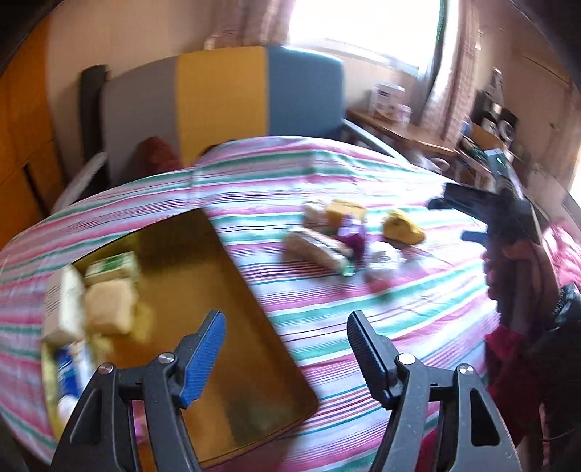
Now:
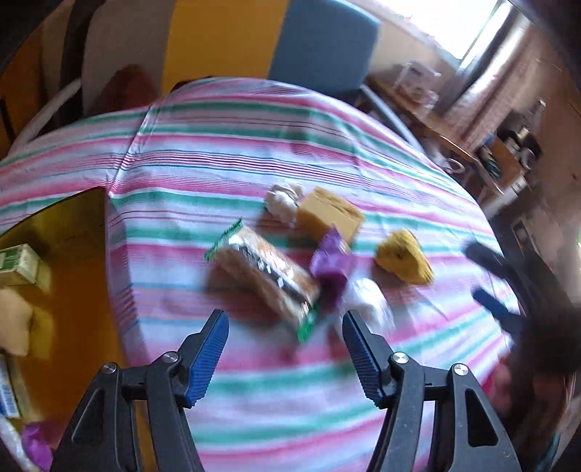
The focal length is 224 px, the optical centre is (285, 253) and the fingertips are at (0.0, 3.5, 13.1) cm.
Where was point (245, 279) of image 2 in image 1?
[305, 250]
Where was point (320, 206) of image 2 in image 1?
[337, 206]
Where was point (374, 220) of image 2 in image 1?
[375, 213]
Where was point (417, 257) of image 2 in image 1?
[408, 221]
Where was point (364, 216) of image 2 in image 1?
[367, 210]
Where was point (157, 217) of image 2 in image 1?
[234, 230]
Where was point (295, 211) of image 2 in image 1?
[323, 212]
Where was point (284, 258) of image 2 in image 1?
[325, 236]
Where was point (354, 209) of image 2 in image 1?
[360, 205]
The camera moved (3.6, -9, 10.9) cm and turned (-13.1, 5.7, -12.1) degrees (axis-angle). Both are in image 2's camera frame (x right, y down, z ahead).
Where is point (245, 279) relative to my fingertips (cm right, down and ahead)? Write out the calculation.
In image 1: (305, 250)
Lens distortion: small
Without the rotation = (305, 250) rotated by (13.1, -5.7, 12.1) degrees = (289, 200)
Parallax in y = 200 - 279 = -79 px
Pixels from centre = 200 - 253 = -53 px
Depth = (focal length × move down - pixels from centre × move ahead) / parallax = (224 × (-9) - (-53) × 10.9) / (-79) = (-2016 - (-577.7)) / (-79) = -1438.3 / (-79) = 18.2 cm
Right of the camera = (x - centre x) × depth / focal length = (245 - 285) × 18.2 / 224 = -3.2 cm
Down from the camera = (y - centre y) × depth / focal length = (279 - 253) × 18.2 / 224 = 2.1 cm
Offset = (right, down, depth) - fingertips = (-3.2, 2.1, 18.2) - (0.0, 3.5, 13.1) = (-3.2, -1.4, 5.1) cm
Between the fingers? no
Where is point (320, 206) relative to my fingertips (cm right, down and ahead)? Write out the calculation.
In image 1: (337, 206)
Lens distortion: small
Without the rotation = (337, 206) rotated by (13.1, -5.7, 12.1) degrees = (332, 161)
Parallax in y = 161 - 206 = -45 px
Pixels from centre = 161 - 253 = -92 px
Depth = (focal length × move down - pixels from centre × move ahead) / parallax = (224 × (-9) - (-92) × 10.9) / (-45) = (-2016 - (-1002.8)) / (-45) = -1013.2 / (-45) = 22.5 cm
Right of the camera = (x - centre x) × depth / focal length = (320 - 285) × 22.5 / 224 = 3.5 cm
Down from the camera = (y - centre y) × depth / focal length = (206 - 253) × 22.5 / 224 = -4.7 cm
Offset = (right, down, depth) - fingertips = (3.5, -4.7, 22.5) - (0.0, 3.5, 13.1) = (3.5, -8.2, 9.4) cm
Between the fingers? no
